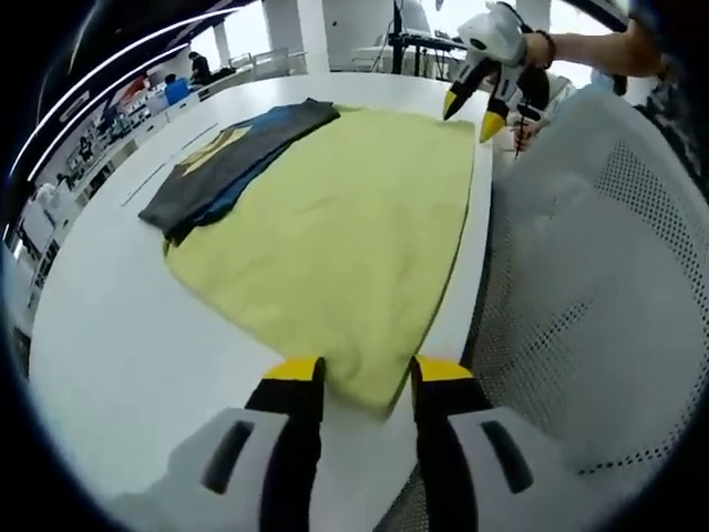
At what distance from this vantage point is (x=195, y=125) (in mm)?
443

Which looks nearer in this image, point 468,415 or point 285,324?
point 468,415

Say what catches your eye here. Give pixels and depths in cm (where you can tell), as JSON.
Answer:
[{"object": "yellow garment", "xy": [331, 222], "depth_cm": 18.3}, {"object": "round white table", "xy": [111, 333]}]

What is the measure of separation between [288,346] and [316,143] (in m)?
0.241

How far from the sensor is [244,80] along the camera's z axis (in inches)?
76.00

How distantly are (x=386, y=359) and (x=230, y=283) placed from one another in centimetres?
12.2

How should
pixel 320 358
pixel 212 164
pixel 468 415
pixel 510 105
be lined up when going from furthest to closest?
1. pixel 212 164
2. pixel 510 105
3. pixel 320 358
4. pixel 468 415

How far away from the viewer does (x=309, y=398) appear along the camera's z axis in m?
0.076

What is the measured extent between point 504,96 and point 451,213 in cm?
20.5

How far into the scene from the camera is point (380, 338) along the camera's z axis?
0.131m

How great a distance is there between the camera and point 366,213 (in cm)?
18.7

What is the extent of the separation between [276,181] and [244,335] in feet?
0.520

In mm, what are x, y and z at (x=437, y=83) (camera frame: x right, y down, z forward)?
(196, -483, 477)

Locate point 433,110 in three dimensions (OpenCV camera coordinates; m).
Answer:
(0.121, -0.265, 0.335)

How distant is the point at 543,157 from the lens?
14.6cm

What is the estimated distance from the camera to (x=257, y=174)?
0.758ft

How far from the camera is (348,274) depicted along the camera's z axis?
0.156 m

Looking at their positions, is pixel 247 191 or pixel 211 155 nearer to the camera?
pixel 247 191
